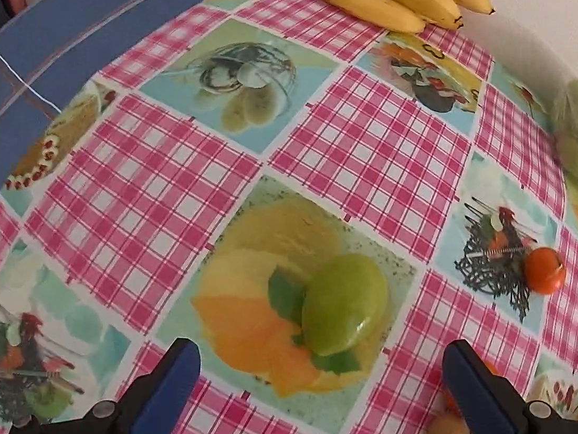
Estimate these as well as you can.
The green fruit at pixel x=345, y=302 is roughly 5.1 centimetres across.
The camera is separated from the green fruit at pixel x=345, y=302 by 14.8 centimetres.
